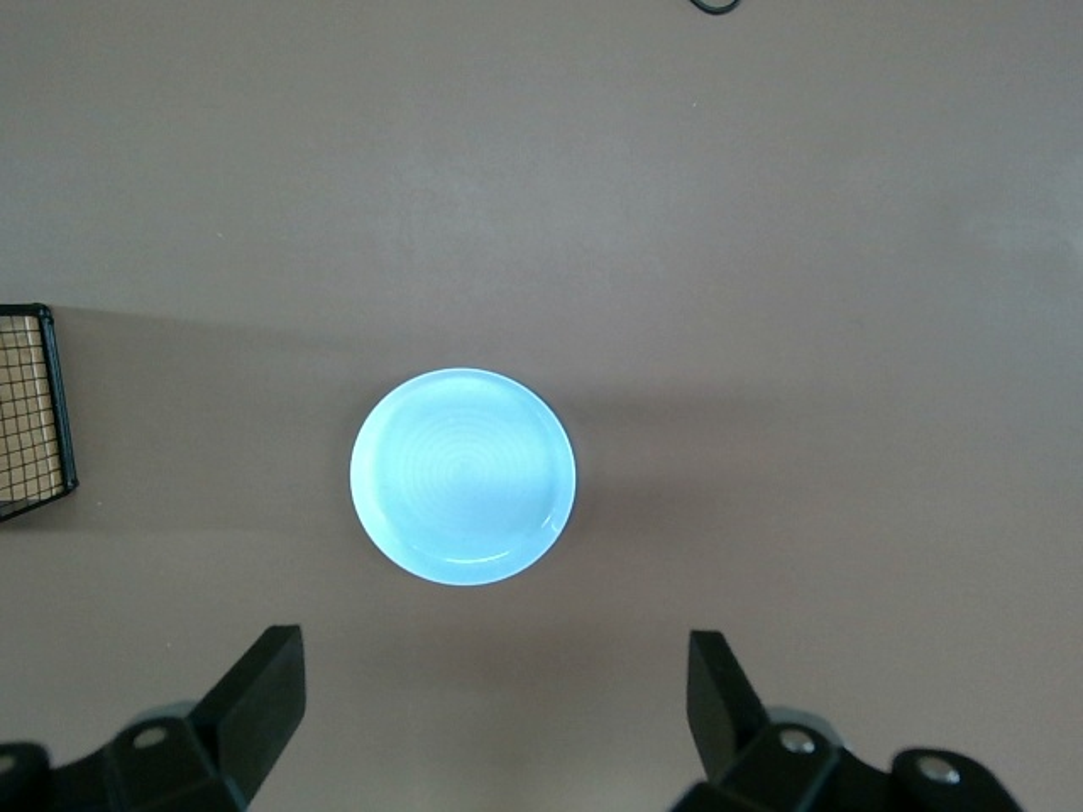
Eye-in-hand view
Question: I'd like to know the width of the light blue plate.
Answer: Approx. 0.186 m.

